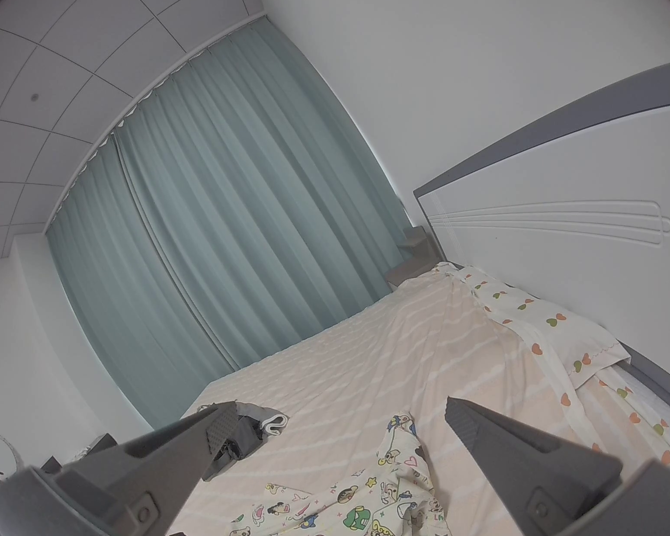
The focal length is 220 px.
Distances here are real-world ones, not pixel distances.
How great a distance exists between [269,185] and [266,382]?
4.106ft

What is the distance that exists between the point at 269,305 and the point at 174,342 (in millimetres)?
983

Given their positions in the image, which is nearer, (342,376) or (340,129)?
(342,376)

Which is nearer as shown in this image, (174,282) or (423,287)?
(423,287)

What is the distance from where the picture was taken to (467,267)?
0.864 meters

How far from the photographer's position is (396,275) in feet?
4.929

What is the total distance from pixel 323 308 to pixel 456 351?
4.017 feet

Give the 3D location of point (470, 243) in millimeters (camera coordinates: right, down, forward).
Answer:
(527, -103, 793)

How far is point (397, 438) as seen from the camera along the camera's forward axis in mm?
342

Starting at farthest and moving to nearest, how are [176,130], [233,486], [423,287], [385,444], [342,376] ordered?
[176,130]
[423,287]
[342,376]
[233,486]
[385,444]

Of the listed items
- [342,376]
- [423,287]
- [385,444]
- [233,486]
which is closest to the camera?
[385,444]

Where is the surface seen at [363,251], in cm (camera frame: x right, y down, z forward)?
(20.0, -11.9, 159.8)

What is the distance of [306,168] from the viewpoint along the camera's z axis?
149.2 cm

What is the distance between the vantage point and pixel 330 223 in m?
1.553

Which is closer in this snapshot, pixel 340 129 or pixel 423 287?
pixel 423 287

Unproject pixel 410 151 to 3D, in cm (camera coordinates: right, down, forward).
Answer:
(33.6, -52.7, 92.6)

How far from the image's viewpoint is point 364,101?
107.1cm

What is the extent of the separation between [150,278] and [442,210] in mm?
2105

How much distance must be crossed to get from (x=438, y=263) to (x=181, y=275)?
182.4 centimetres

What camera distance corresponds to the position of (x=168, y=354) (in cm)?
162.8

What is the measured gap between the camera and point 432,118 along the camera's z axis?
2.012 feet

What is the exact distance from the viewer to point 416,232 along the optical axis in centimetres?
138.5

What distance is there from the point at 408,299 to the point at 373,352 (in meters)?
0.241
